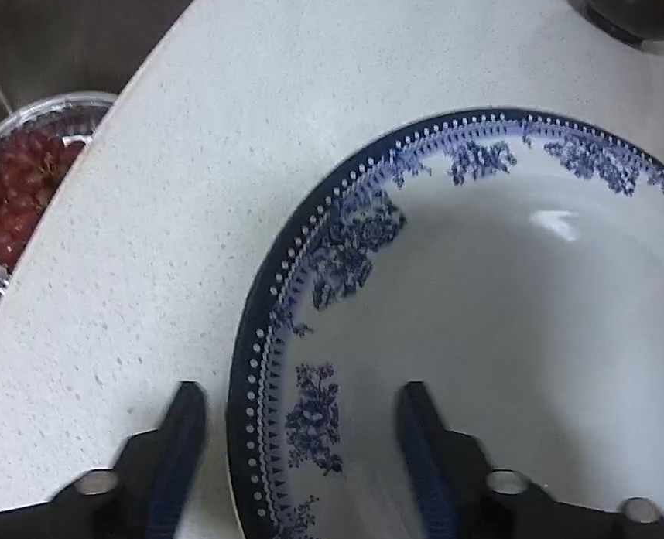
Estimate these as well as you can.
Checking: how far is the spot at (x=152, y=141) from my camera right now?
19.1 cm
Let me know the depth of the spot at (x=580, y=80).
23.1 cm
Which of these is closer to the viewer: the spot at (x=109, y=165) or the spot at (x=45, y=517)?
the spot at (x=45, y=517)
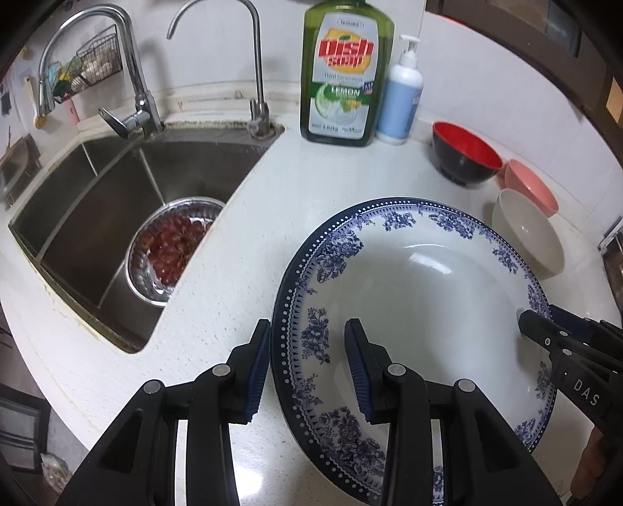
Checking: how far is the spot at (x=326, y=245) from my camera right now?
14.7 cm
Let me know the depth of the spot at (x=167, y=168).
41.9 cm
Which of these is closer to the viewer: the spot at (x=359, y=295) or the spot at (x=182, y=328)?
the spot at (x=359, y=295)
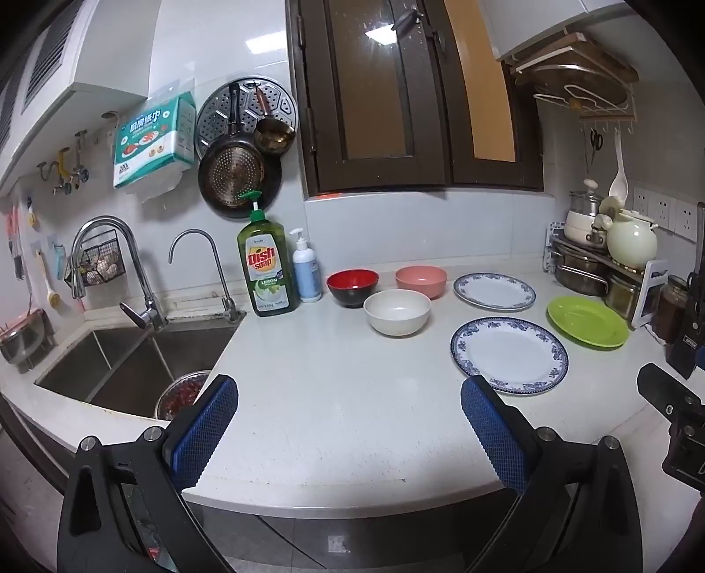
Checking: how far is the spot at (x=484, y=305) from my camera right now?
54.8 cm
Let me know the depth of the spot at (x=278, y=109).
52.8 cm
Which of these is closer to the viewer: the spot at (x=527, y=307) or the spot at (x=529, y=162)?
the spot at (x=527, y=307)
